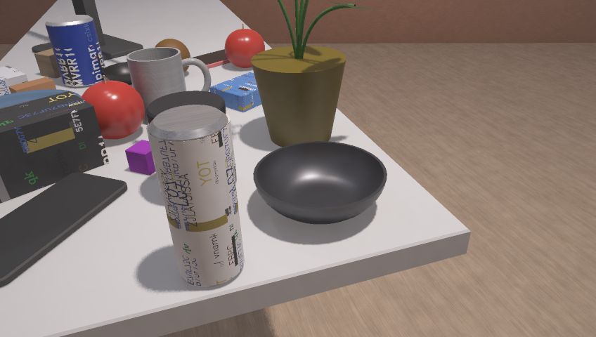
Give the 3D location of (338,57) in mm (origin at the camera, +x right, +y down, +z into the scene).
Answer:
(48, -132, 519)

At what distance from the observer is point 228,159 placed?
302 mm

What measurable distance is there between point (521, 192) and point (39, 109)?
1.683 metres

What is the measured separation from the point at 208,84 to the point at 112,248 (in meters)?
0.314

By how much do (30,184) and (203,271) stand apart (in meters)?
0.262

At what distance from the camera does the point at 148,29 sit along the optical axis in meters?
1.146

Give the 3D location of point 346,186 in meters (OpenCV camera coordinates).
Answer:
(0.050, 0.019, 0.451)

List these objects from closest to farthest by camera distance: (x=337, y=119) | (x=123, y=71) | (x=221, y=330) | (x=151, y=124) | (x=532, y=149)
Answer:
1. (x=151, y=124)
2. (x=337, y=119)
3. (x=123, y=71)
4. (x=221, y=330)
5. (x=532, y=149)

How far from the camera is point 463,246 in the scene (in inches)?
15.78

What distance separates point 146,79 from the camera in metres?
0.576

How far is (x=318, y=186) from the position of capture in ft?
1.495

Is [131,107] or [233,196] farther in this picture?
[131,107]

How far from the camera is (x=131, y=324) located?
1.055 feet

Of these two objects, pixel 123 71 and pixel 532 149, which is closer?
pixel 123 71

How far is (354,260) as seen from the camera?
365 millimetres

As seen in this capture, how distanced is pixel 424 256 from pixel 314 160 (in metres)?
0.153

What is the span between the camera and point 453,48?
11.456 ft
